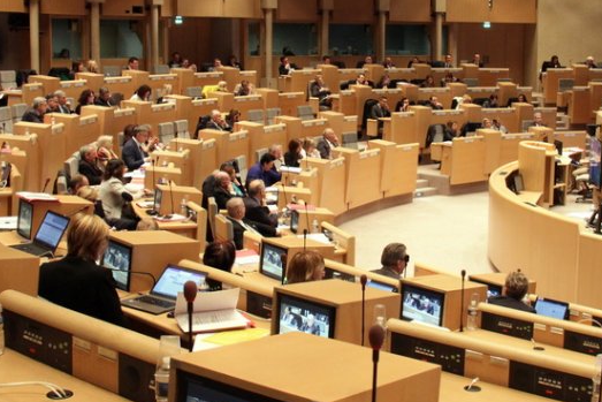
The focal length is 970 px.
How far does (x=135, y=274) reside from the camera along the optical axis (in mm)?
5870

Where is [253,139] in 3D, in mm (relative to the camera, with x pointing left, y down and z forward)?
(723, -941, 14868)

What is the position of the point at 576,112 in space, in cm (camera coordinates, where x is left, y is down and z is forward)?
(-655, -211, 2280)

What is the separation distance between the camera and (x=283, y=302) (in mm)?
4253

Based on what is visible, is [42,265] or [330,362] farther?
[42,265]

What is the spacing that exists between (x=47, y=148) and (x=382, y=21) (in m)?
16.7

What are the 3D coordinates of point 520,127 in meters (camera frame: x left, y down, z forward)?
(-4.70, -1.57, 20.50)

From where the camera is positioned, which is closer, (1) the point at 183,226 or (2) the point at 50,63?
(1) the point at 183,226

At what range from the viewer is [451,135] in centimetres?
1833

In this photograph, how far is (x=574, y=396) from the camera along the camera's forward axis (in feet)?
13.0

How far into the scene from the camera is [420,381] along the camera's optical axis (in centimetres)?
261

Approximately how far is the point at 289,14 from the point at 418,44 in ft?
21.1

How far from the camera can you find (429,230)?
14.0 metres

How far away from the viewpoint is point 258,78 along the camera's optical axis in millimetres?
24902

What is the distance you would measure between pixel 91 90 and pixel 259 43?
442 inches

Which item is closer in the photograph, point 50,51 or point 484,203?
point 484,203

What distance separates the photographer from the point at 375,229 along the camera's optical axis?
45.9 ft

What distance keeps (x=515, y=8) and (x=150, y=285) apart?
2413 cm

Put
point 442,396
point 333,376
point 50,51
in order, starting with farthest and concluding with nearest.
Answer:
point 50,51
point 442,396
point 333,376

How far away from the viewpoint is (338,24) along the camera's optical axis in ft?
98.0

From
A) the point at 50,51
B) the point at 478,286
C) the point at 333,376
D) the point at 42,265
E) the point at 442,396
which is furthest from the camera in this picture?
the point at 50,51

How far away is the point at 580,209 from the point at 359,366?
493 inches

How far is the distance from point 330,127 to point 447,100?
5095 mm
